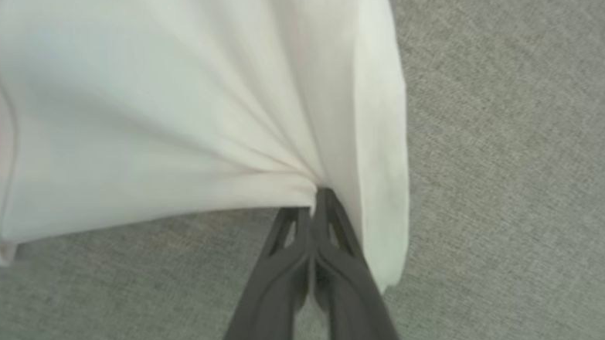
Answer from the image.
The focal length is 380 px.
1. I'm trying to tell which is farther from the camera, the spot at pixel (593,305) or the spot at pixel (127,181).
The spot at pixel (593,305)
2. Tell me how far into the scene the spot at pixel (163,77) sits, measured from the camera.
10cm
3. Tell me which of the spot at pixel (550,52) and the spot at pixel (45,5) sits nearer to the lens.
The spot at pixel (45,5)
4. Say the depth of the spot at pixel (436,48).
11cm
5. Depth reading at the spot at pixel (522,232)?
14cm
6. What distance is there between the spot at pixel (45,5) and the spot at pixel (522,232)?
16cm
